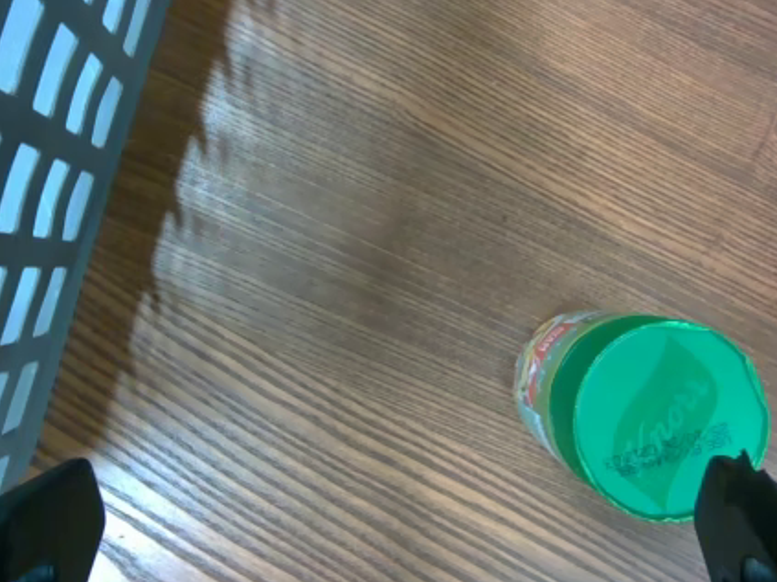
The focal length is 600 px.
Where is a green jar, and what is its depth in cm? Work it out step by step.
Pixel: (640, 395)
Edge pixels: (583, 477), (703, 327)
Span in pixels = √((703 − 583)² + (477 − 327)²) = 192 px
Actual span ≈ 6.2 cm
Depth = focal length × actual span / span in pixels = 600 × 6.2 / 192 = 19.4 cm
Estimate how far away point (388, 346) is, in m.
0.273
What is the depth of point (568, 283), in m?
0.277
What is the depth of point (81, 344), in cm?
26.8
